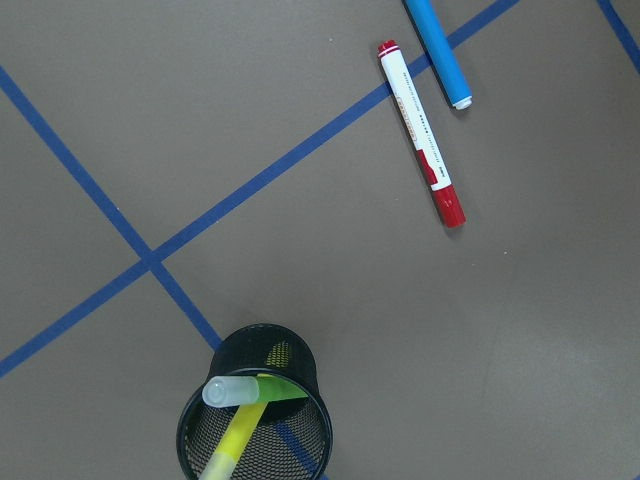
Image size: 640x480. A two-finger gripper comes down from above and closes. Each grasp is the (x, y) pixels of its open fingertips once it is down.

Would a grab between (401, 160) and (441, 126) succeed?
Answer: Yes

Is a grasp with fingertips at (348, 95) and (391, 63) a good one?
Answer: No

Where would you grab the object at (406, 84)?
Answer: [[397, 147], [442, 127]]

